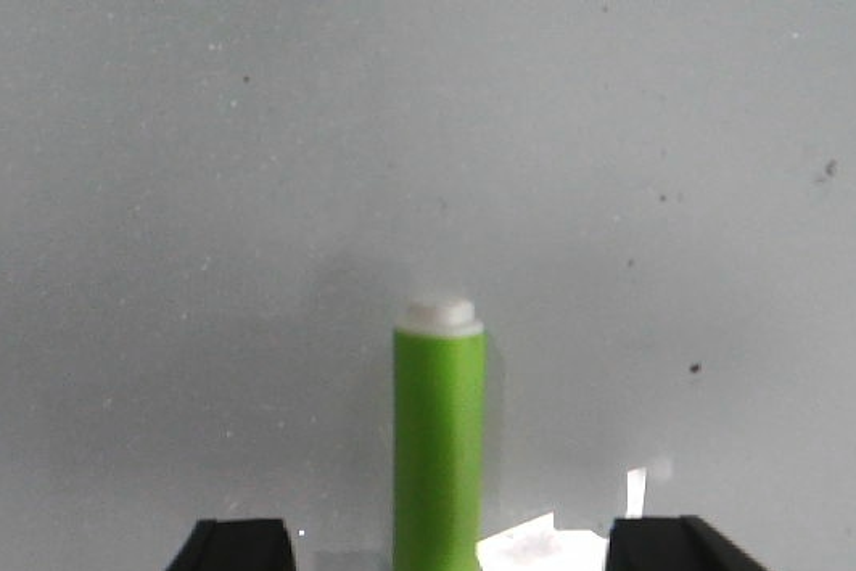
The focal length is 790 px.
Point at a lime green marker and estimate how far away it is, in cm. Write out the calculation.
Pixel: (441, 546)
Endpoints: (394, 536), (479, 536)
Apparent size = 479 - 394 = 85 px
Actual size: about 1.6 cm
Distance = focal length * actual size / apparent size = 790 * 1.6 / 85 = 14.9 cm
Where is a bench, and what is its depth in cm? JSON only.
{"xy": [116, 242], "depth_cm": 14.2}
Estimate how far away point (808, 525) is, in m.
0.15
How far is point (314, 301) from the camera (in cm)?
14.4
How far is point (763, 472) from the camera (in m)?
0.15
